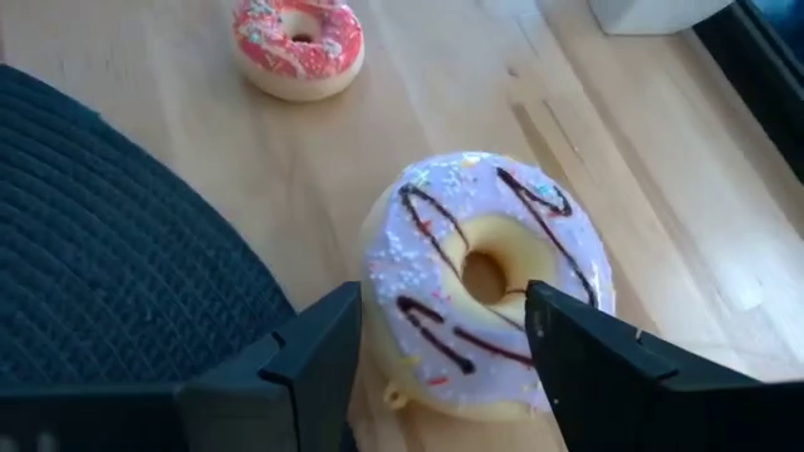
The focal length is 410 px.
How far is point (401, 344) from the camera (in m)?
0.098
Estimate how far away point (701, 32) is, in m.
0.223
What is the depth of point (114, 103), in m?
0.135
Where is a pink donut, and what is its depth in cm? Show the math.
Position in the image: (299, 49)
Opposite edges: (235, 50), (363, 50)
Span in the image = 363 − 235 = 128 px
Real span ≈ 4.4 cm
Depth = focal length × real span ÷ span in the image = 410 × 4.4 ÷ 128 = 14.1 cm
